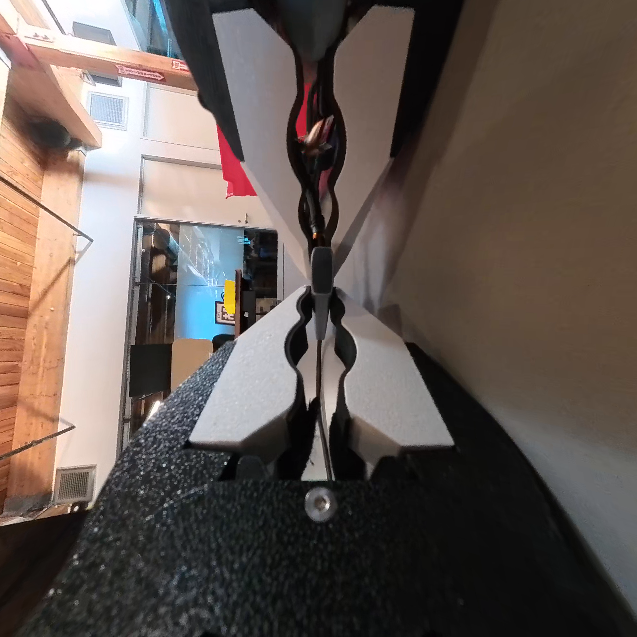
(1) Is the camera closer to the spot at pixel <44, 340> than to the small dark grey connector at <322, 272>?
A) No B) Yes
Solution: A)
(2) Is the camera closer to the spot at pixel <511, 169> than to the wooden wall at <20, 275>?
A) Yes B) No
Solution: A)
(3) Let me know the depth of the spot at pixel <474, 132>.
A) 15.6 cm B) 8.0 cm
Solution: B)
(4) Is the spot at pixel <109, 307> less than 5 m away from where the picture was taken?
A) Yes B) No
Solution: A)
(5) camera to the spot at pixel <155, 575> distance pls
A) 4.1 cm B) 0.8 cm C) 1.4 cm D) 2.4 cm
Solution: A)
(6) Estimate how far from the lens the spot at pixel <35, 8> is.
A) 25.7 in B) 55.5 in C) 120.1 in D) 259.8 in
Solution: C)
